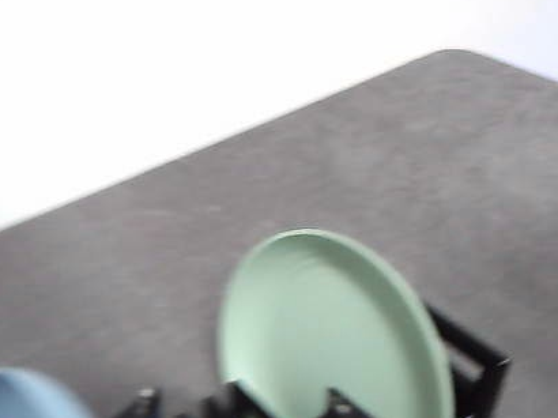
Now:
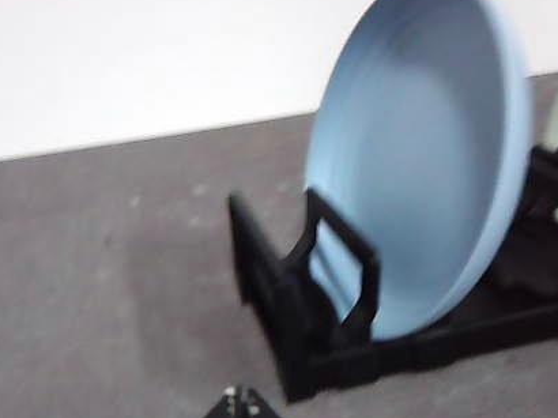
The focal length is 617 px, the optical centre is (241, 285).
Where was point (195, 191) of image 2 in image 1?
out of view
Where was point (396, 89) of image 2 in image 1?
out of view
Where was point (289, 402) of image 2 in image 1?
out of view
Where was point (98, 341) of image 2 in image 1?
out of view
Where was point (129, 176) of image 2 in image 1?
out of view
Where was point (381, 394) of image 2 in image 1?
out of view
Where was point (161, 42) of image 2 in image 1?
out of view
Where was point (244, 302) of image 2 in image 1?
out of view
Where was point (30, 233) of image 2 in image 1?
out of view
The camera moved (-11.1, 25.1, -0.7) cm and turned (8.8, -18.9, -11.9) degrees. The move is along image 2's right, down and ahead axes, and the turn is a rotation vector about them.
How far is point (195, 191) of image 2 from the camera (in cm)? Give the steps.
In image 1: out of view, so can't triangulate
Depth ≈ 59.6 cm
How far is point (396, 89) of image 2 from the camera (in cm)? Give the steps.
In image 1: out of view, so can't triangulate
Depth ≈ 37.8 cm
